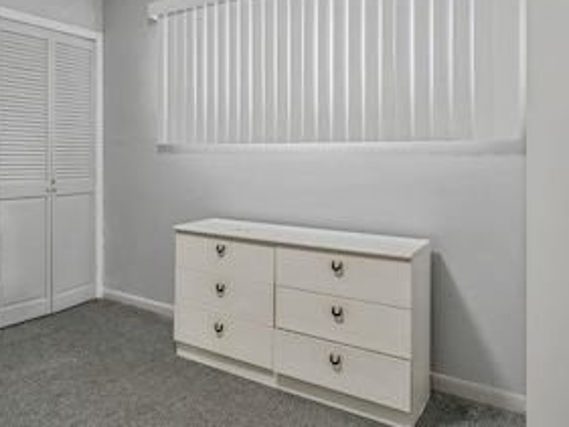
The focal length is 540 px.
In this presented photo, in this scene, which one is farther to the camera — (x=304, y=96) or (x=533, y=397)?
(x=304, y=96)

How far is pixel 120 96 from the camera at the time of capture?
384 centimetres

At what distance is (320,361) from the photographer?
271 centimetres

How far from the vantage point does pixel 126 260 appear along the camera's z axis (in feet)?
13.0

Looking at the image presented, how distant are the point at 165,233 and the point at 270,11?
167 centimetres

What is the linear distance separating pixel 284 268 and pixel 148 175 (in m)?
1.50

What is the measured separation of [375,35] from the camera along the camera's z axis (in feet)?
9.50

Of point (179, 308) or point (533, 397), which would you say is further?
point (179, 308)

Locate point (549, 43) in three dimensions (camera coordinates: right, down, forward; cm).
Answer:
(95, -65, 224)

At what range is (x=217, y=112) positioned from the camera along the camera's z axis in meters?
3.45

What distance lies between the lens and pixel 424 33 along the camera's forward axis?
2.79 meters

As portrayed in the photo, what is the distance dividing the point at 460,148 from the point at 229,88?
1.37 metres

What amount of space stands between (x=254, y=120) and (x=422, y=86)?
0.98 meters

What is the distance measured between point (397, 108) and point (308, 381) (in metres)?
1.41

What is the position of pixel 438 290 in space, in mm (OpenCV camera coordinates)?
(699, 351, 2957)

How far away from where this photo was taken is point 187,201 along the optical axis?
144 inches

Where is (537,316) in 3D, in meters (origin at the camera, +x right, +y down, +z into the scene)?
(0.90, 0.36, 2.38)

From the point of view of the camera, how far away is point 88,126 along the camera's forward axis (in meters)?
3.83

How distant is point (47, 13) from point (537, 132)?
2950 millimetres

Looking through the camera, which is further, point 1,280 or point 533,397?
point 1,280

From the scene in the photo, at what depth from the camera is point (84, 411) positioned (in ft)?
7.82

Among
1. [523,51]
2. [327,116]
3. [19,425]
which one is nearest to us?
[19,425]

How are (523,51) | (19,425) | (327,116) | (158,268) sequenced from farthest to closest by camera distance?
1. (158,268)
2. (327,116)
3. (523,51)
4. (19,425)
